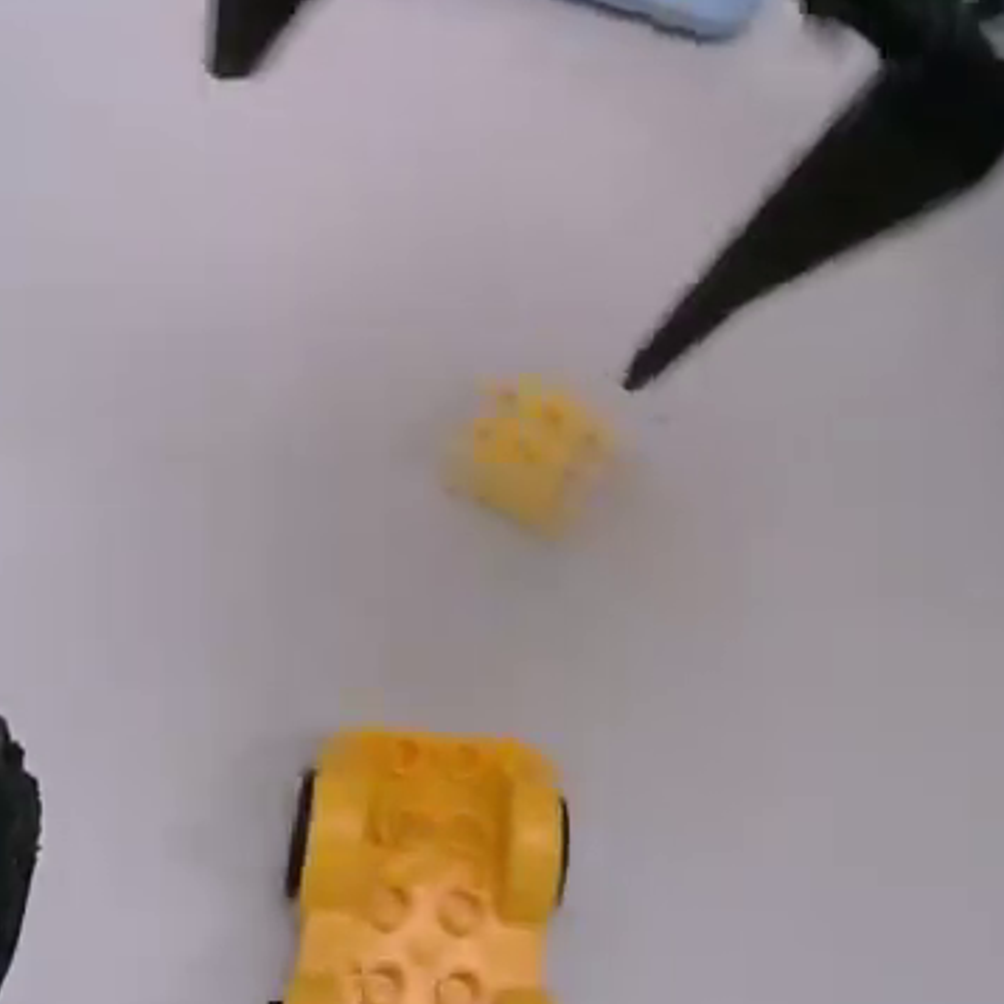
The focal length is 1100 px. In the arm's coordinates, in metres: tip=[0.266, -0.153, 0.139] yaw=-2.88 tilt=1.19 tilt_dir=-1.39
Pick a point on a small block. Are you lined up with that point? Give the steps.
Small block: at (534, 450)
Spot straight below the gripper: below the image
Offset right in the image ≈ 0.027 m
Offset up in the image ≈ 0.162 m
Image right, in the arm's axes = (cos(yaw), sin(yaw)) = (cos(-2.88), sin(-2.88)) = (-0.966, -0.259)
Image up, in the arm's axes = (-sin(yaw), cos(yaw)) = (0.259, -0.966)
Move = offset right × image right + offset up × image up = 0.027 × (-0.966, -0.259) + 0.162 × (0.259, -0.966) = (0.016, -0.163) m
New position = tip + move = (0.266, -0.153) + (0.016, -0.163) = (0.282, -0.316) m
Length of the move = √(0.016² + (-0.163)²) = 0.164 m
Lined up (within 0.02 m)? 0.164 ≥ 0.02, so no
